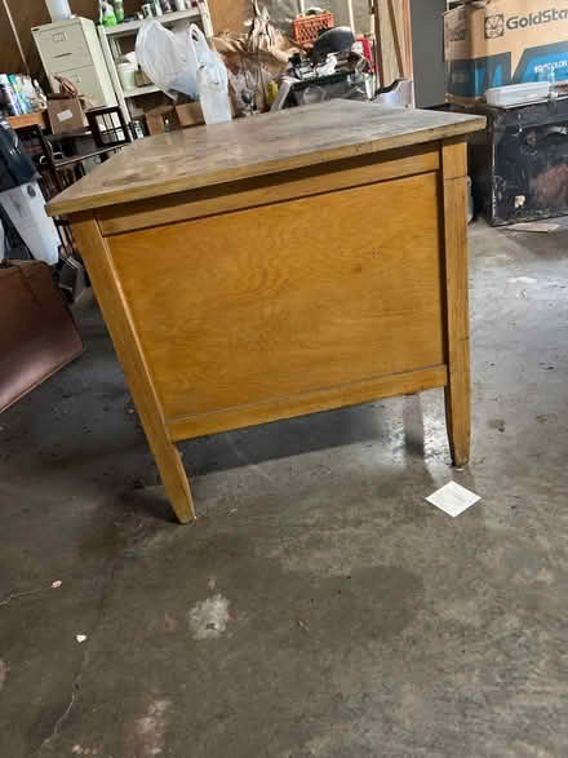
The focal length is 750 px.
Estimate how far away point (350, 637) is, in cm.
132.9
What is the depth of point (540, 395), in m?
1.868
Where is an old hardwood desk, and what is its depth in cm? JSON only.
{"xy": [282, 267], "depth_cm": 139.5}
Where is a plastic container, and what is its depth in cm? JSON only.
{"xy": [518, 94], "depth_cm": 301.2}
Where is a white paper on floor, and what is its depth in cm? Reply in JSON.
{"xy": [453, 499], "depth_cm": 158.2}
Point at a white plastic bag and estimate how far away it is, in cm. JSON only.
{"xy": [211, 79], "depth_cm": 278.9}
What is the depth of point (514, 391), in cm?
190.8
